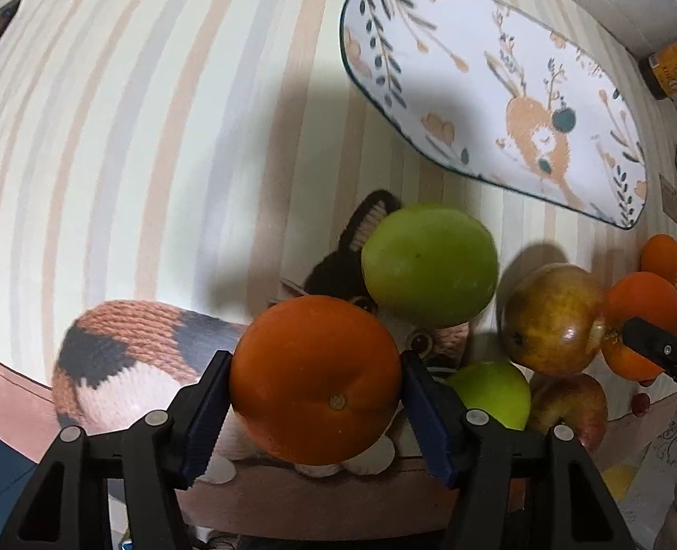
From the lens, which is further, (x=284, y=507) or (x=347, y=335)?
(x=284, y=507)

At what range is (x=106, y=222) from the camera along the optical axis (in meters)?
0.118

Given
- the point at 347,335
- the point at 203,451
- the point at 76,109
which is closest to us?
the point at 203,451

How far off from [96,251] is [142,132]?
0.205 ft

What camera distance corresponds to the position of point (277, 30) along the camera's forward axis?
130 mm

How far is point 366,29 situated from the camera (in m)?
0.120

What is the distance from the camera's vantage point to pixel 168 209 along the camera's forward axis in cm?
12.3

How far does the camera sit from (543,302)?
0.116 meters

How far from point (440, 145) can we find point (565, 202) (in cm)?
9.1

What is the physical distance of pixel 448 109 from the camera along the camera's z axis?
0.131m

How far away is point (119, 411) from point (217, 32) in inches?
8.16

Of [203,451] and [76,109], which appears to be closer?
[203,451]

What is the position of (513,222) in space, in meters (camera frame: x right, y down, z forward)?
(0.091, -0.027, 0.144)

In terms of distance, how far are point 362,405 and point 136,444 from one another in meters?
0.065

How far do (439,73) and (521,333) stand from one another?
0.133 metres

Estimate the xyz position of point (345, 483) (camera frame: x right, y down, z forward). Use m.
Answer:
(0.006, 0.102, 0.131)

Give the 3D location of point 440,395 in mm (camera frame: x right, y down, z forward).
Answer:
(30, 35, 84)

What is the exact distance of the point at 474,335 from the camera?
141mm

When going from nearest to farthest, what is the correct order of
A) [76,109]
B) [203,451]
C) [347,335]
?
[203,451] < [347,335] < [76,109]

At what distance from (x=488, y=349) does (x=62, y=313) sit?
0.217 meters

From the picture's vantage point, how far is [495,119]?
134mm

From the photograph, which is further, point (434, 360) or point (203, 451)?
point (434, 360)

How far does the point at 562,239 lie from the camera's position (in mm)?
150
